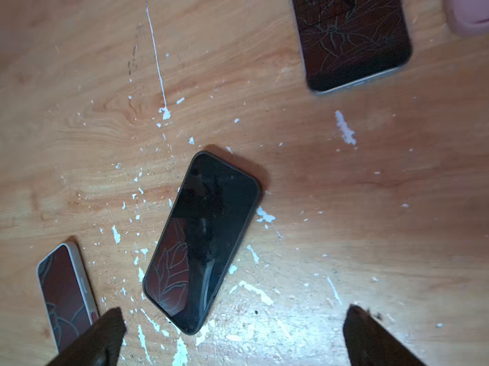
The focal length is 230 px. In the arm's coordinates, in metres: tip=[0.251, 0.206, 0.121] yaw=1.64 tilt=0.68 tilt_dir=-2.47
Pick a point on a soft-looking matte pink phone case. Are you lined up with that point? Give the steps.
Soft-looking matte pink phone case: pixel (482, 9)
Where the gripper would land if lowered straight down: (287, 261)
Gap right in the picture: about 0.128 m
Gap up in the picture: about 0.159 m
Picture right, in the arm's axes = (cos(yaw), sin(yaw)) = (cos(1.64), sin(1.64)) = (-0.069, 0.998)
Picture up, in the arm's axes = (-sin(yaw), cos(yaw)) = (-0.998, -0.069)
Move = gap right * picture right + gap up * picture up = 0.128 * (-0.069, 0.998) + 0.159 * (-0.998, -0.069) = (-0.168, 0.117) m
Target = tip + move = (0.251, 0.206) + (-0.168, 0.117) = (0.083, 0.323) m
Distance to move = sqrt((-0.168)^2 + 0.117^2) = 0.205 m
Lined up (within 0.02 m)? 0.205 >= 0.02, so no
